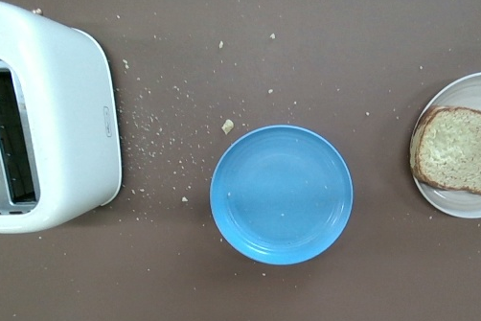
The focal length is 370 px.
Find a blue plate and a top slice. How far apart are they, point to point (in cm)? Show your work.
Blue plate: pixel (280, 194), depth ≈ 53.3 cm
Top slice: pixel (459, 147), depth ≈ 49.0 cm
Difference across the image ≈ 24.5 cm
Depth difference = 53.3 - 49.0 = 4.3 cm
Total distance = √(difference across the image² + depth difference²) = √(24.5² + 4.3²) = 24.9 cm
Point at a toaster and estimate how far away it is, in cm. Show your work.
Pixel: (39, 84)
Opposite edges: (44, 16), (44, 229)
Span in pixels = 229 - 16 = 213 px
True span ≈ 21.4 cm
Distance from the camera = focal length × true span / span in pixels = 370 × 21.4 / 213 = 37.2 cm
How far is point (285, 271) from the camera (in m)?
0.569
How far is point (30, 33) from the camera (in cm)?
33.8
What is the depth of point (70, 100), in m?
0.379
